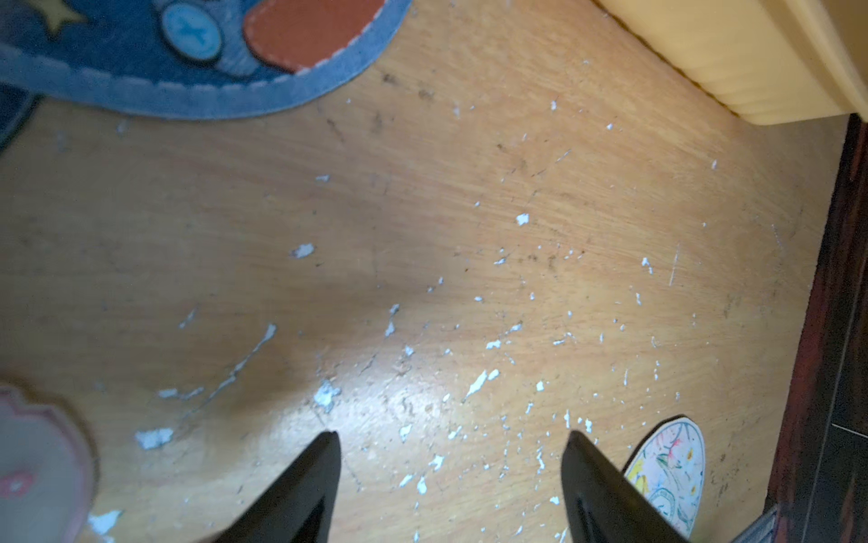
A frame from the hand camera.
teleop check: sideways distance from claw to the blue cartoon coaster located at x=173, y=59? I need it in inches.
2.9 inches to the left
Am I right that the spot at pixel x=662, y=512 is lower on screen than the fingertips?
yes
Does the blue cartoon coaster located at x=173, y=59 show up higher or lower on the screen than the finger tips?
higher
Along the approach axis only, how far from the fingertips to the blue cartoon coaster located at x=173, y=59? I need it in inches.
around 1.4 inches
